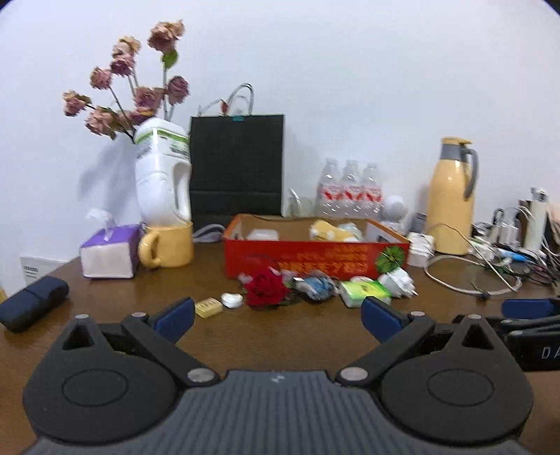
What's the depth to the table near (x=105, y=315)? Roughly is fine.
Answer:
0.28m.
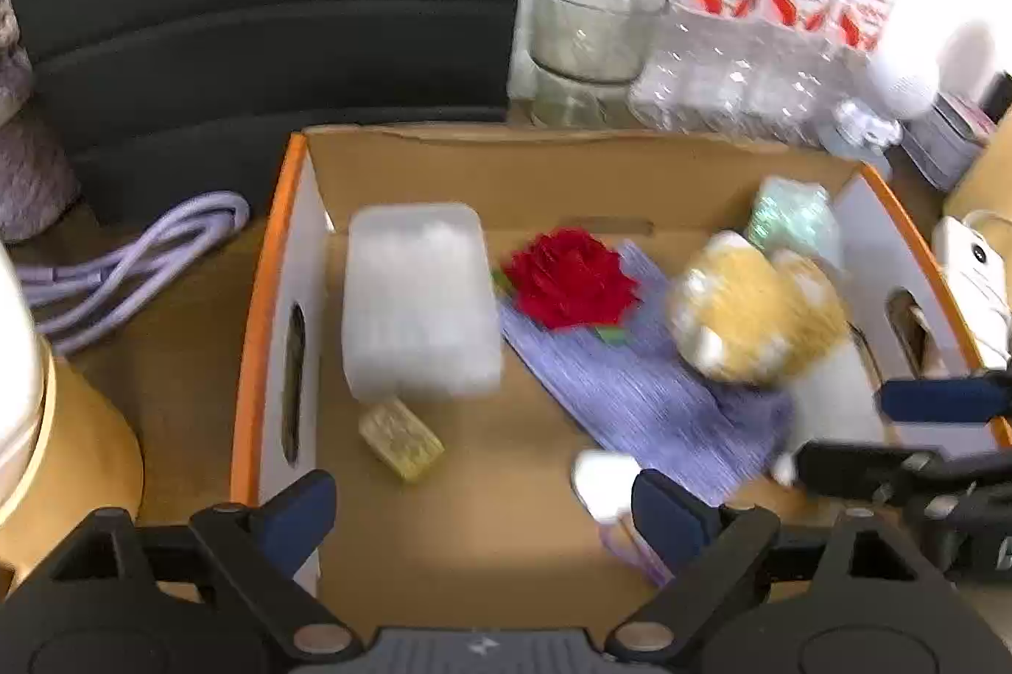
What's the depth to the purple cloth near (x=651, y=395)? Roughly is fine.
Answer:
0.23m.
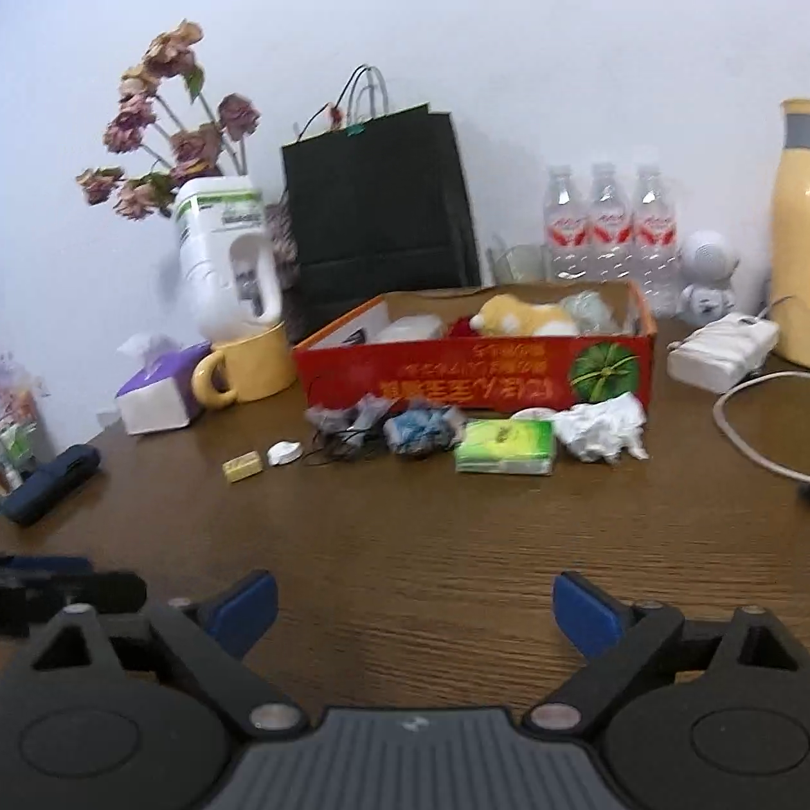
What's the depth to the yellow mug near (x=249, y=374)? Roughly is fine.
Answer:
0.54m.
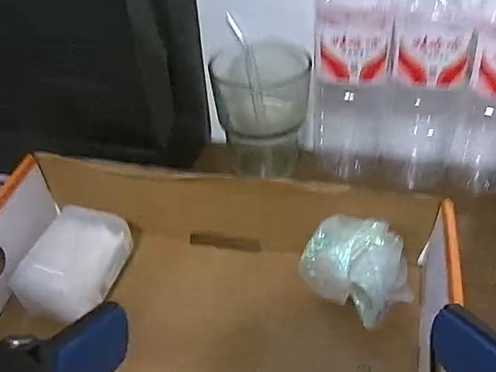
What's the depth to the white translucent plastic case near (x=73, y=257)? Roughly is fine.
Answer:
0.36m.
